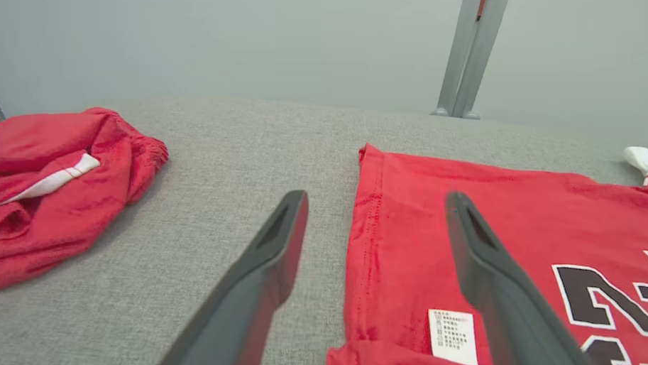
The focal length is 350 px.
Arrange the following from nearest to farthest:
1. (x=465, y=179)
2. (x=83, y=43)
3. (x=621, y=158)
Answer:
1. (x=465, y=179)
2. (x=621, y=158)
3. (x=83, y=43)

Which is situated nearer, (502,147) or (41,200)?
(41,200)

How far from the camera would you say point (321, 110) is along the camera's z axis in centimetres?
39.7

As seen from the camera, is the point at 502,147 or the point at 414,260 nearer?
the point at 414,260

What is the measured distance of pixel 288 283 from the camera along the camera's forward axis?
0.088 m

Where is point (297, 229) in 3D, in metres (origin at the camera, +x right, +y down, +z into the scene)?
(-0.007, 0.012, 0.092)

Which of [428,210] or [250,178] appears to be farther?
[250,178]

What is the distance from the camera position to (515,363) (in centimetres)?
5.9

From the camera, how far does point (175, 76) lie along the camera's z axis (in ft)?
2.393

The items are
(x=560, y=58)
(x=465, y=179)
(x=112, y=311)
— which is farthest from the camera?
(x=560, y=58)

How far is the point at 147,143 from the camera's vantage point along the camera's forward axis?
285 mm

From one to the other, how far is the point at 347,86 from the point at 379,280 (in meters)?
0.552

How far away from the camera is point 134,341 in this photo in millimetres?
190

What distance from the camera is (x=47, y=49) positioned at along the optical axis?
724mm

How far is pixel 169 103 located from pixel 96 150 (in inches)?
6.55

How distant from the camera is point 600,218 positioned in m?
0.253

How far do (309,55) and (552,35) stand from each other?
0.451 meters

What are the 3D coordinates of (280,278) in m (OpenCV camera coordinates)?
(-0.010, 0.022, 0.083)

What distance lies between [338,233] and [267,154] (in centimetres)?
11.4

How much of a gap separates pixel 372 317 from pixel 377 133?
0.210 metres

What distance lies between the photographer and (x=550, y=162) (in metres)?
0.322

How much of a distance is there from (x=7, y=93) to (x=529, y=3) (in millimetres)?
1071

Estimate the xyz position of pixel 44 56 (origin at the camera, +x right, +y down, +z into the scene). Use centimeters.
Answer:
(-55.4, -25.1, 73.4)
